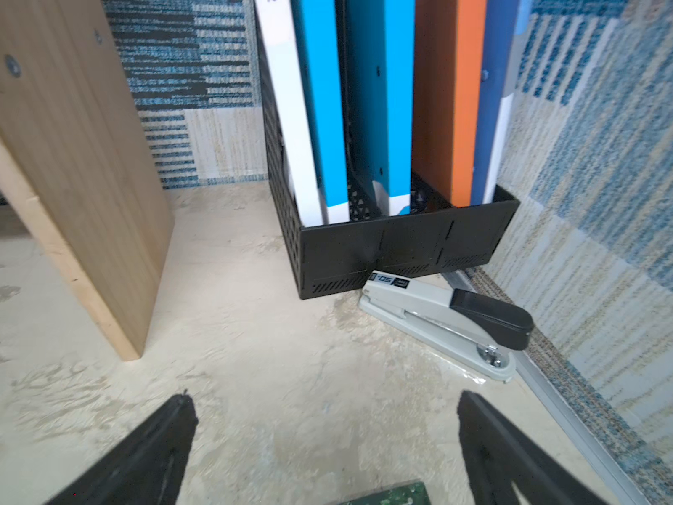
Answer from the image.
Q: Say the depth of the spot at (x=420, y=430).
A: Looks like 232mm.
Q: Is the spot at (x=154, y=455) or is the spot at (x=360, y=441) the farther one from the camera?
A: My answer is the spot at (x=360, y=441).
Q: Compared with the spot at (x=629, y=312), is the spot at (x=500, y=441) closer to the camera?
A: yes
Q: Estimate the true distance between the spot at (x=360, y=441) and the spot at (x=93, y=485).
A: It's about 199mm.
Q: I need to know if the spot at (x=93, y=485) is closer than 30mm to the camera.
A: no
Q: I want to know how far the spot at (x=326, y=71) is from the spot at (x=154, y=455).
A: It comes to 218mm.
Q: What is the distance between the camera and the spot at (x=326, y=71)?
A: That's 203mm.
